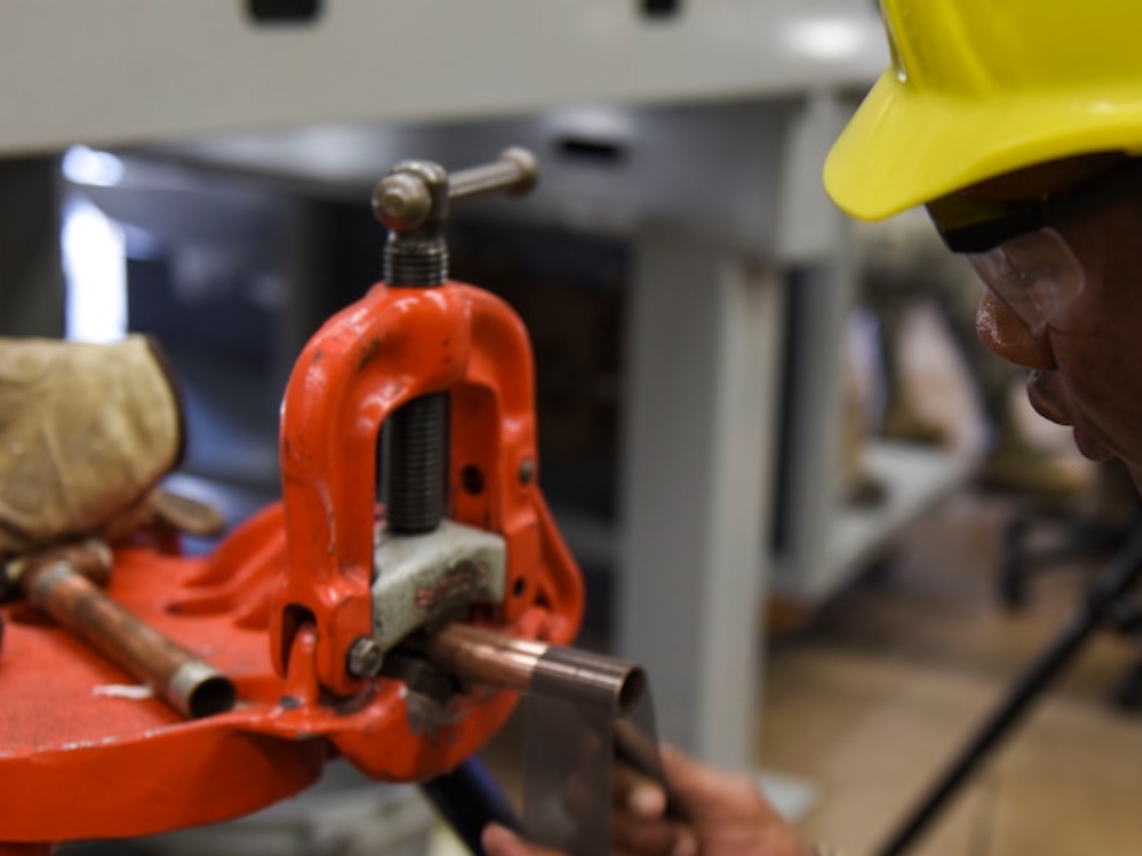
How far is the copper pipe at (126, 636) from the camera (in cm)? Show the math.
Edges: (30, 558), (233, 706)
Physical span ≈ 11.3 cm
Span in pixels = √((233 − 30)² + (706 − 558)²) = 251 px
Focal length ≈ 1760 px
Distance = focal length × physical span / span in pixels = 1760 × 11.3 / 251 = 79.2 cm
